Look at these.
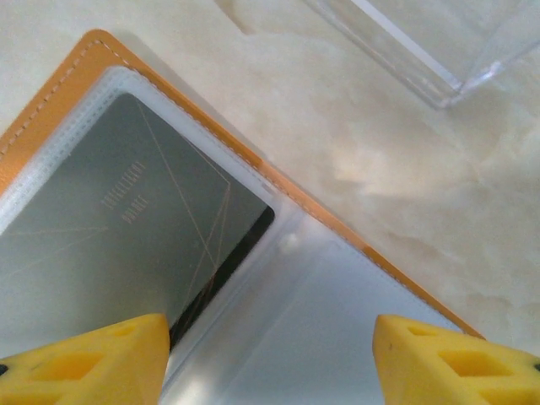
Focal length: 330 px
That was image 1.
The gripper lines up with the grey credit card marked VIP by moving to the left.
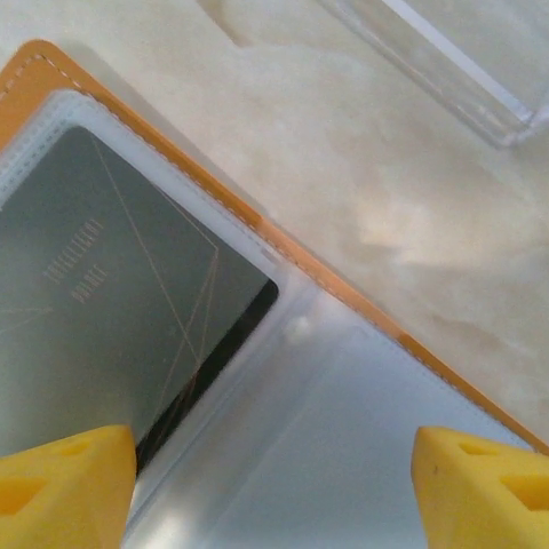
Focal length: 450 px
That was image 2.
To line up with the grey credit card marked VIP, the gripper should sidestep left.
